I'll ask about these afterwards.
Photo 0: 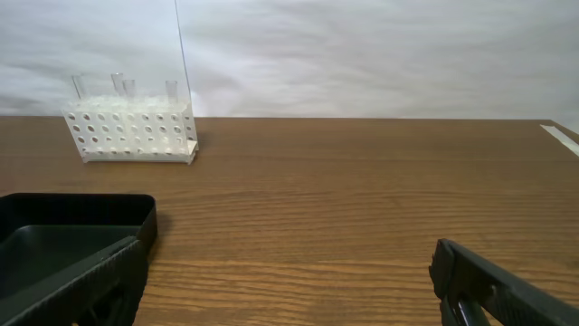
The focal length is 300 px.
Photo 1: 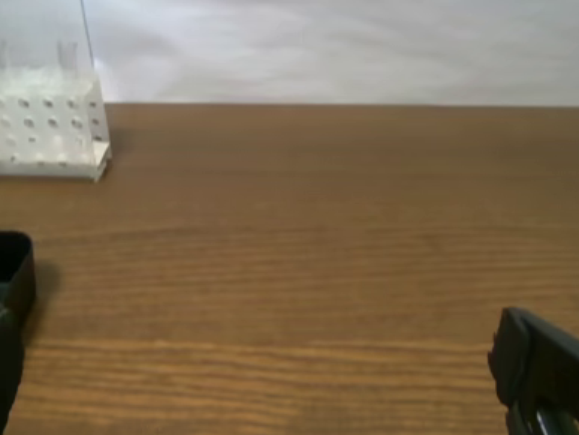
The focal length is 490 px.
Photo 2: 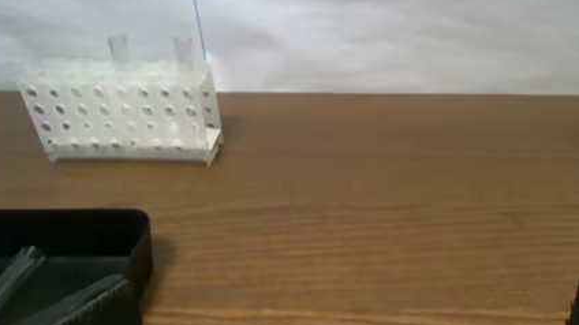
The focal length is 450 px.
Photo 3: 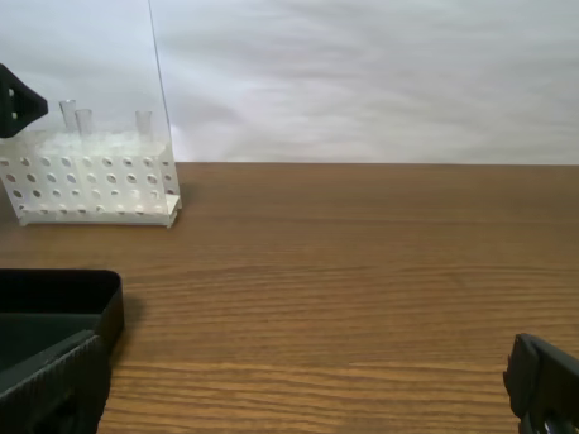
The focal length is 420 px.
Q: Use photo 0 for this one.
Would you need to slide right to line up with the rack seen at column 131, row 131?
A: no
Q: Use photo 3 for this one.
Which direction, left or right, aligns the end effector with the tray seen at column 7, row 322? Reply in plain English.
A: It's left for the tray seen at column 7, row 322.
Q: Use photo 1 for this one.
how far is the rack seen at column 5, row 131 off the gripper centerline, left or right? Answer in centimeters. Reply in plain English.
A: I'd say 24.2 cm left.
